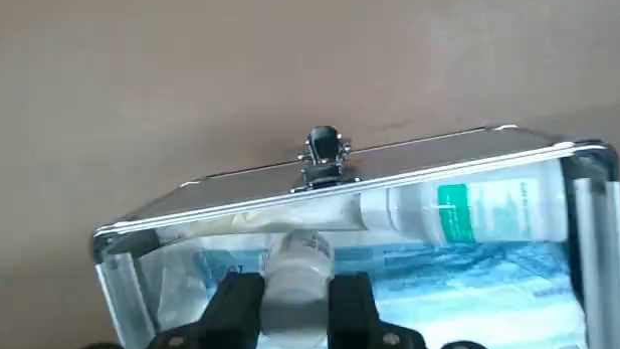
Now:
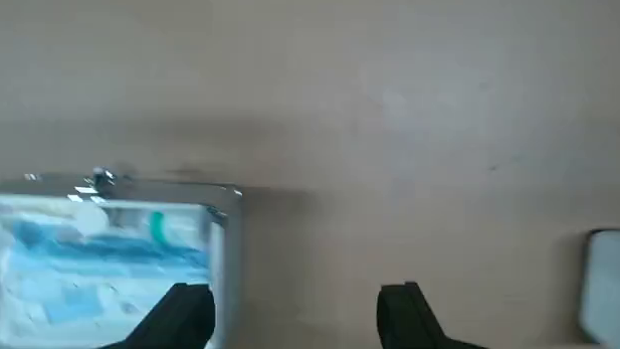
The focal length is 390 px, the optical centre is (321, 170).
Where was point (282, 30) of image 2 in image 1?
out of view
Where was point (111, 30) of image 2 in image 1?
out of view
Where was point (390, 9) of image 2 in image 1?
out of view
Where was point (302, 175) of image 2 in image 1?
[567, 84]
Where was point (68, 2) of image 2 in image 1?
out of view
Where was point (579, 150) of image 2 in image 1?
out of view
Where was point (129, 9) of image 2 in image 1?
out of view
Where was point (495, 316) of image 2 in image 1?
out of view
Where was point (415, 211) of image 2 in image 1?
out of view
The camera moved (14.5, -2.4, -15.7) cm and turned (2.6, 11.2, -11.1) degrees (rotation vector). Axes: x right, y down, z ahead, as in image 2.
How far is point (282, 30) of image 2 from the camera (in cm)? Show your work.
In image 1: out of view, so can't triangulate
Estimated depth ≈ 43.4 cm
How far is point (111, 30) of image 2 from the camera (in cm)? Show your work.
In image 1: out of view, so can't triangulate
Estimated depth ≈ 42.5 cm
